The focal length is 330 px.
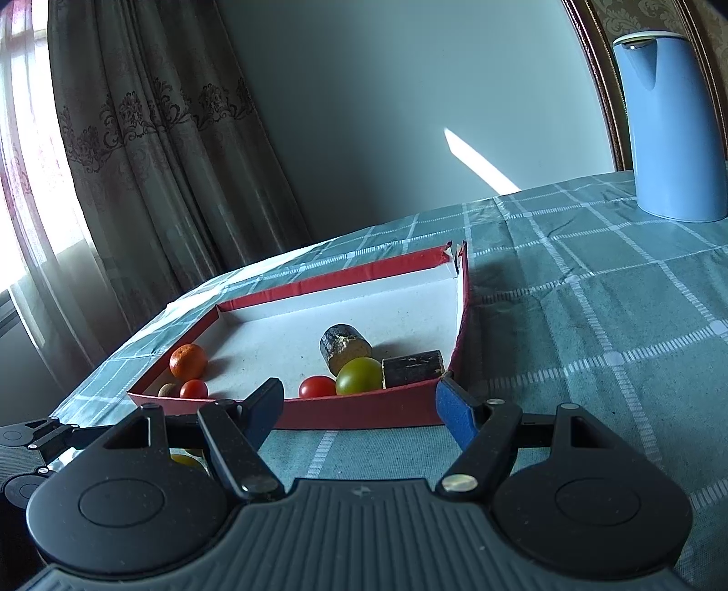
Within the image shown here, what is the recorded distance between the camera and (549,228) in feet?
1.185

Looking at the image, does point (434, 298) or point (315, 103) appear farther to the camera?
point (315, 103)

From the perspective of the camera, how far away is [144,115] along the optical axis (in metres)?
0.821

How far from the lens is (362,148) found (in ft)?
3.797

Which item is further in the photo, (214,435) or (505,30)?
(505,30)

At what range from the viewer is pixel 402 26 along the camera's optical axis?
0.843 metres

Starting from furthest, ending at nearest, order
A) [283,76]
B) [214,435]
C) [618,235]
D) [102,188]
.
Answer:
[283,76] > [102,188] > [618,235] > [214,435]

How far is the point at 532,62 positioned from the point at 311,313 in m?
0.966

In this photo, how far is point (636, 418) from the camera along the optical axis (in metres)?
0.121

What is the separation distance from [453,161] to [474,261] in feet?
2.662

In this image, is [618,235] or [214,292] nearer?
[618,235]

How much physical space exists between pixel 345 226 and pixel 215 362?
109.0cm

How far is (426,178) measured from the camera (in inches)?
43.43

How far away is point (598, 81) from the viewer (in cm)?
57.7

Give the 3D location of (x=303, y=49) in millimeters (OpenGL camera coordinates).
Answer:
(-216, 977, -1034)

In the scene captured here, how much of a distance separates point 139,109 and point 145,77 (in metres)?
0.165

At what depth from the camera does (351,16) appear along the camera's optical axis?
892 mm

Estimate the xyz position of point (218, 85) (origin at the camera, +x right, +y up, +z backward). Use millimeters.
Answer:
(-576, 889, -1096)

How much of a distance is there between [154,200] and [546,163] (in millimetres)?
1219

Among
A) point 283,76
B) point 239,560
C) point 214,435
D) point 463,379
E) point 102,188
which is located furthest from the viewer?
point 283,76

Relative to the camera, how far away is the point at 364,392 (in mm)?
197

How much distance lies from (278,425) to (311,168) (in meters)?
1.257

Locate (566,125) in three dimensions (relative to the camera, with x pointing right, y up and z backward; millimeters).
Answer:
(605, 521, -766)
